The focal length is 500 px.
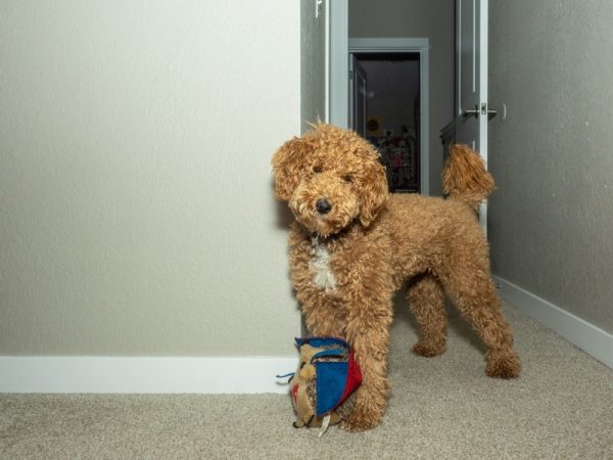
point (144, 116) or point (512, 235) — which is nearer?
point (144, 116)

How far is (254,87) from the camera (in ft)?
5.31

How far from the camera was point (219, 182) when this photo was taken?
164cm

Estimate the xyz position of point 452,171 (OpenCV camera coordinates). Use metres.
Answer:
(0.58, -0.23, 2.00)

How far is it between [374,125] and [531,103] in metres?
6.03

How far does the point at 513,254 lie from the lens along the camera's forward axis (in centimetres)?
307

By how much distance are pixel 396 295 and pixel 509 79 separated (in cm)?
150

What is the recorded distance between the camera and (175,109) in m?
1.63

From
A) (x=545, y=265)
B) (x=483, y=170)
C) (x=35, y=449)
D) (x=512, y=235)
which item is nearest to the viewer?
(x=35, y=449)

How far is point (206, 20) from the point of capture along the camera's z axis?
1613 mm

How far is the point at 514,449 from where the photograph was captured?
1259mm

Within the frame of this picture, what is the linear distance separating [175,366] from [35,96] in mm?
994

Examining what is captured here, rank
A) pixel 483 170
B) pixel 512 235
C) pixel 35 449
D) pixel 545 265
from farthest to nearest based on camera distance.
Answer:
pixel 512 235 → pixel 545 265 → pixel 483 170 → pixel 35 449

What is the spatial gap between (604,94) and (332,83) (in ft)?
6.04

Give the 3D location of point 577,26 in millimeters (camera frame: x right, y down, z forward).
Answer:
(1147, -862, 2127)

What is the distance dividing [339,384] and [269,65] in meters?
1.00

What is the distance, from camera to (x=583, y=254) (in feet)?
6.88

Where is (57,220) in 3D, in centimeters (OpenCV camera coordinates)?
(-82, -3, 166)

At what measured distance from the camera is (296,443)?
1.32 metres

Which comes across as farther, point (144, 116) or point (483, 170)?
point (483, 170)

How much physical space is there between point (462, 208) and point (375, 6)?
12.7 ft

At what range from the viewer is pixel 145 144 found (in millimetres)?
1638
